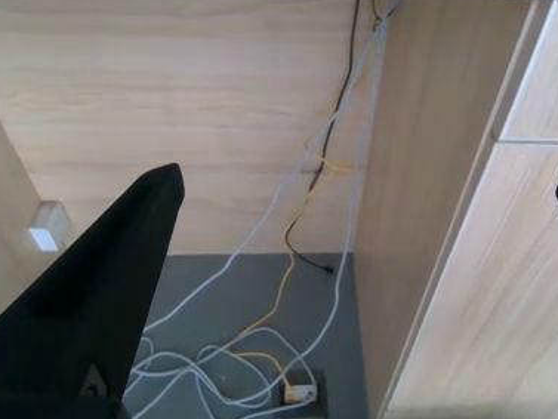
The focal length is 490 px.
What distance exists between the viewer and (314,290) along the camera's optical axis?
1198 mm

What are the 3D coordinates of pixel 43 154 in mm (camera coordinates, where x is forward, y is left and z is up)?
(1073, 472, 112)

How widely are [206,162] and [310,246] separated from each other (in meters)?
0.352

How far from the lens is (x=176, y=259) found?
50.66 inches

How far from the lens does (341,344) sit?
3.667ft

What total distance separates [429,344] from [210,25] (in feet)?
2.004

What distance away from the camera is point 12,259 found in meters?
1.052

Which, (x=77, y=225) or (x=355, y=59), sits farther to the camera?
(x=77, y=225)

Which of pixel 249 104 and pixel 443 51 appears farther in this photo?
pixel 249 104

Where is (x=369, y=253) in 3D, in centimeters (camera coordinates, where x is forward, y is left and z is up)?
(99.8, -18.7, -9.2)

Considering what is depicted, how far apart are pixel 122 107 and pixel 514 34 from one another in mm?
785

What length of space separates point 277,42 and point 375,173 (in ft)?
0.965

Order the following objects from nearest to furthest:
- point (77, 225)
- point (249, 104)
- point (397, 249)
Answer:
point (397, 249) < point (249, 104) < point (77, 225)

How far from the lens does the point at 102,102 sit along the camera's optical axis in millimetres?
969

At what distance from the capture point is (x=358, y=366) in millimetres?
1088

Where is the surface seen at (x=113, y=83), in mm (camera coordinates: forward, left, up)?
(937, 295, 228)

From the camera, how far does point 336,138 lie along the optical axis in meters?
0.990

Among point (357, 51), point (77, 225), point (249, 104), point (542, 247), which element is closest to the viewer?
point (542, 247)

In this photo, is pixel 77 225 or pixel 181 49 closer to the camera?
pixel 181 49

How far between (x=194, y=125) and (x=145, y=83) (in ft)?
0.387

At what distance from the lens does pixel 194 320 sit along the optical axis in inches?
46.31

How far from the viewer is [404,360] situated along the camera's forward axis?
71.3 cm

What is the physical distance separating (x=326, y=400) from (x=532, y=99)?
851 millimetres
